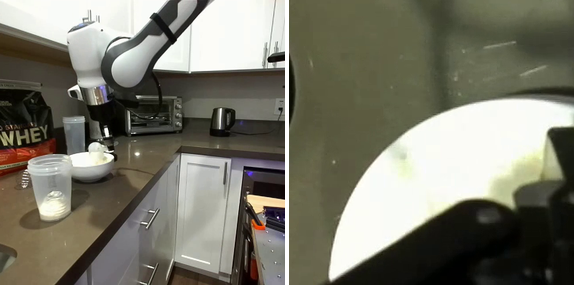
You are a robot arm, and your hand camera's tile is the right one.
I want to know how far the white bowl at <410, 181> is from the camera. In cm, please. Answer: About 23.4 centimeters.
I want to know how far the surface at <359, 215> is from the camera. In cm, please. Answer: About 24.3 centimeters.
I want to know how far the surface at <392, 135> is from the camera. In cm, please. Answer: About 31.5 centimeters.
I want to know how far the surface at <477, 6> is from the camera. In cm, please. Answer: About 28.4 centimeters.
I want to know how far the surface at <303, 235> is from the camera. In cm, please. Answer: About 35.1 centimeters.
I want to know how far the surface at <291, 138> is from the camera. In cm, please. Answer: About 34.3 centimeters.
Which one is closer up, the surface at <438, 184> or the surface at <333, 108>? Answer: Looks like the surface at <438, 184>.
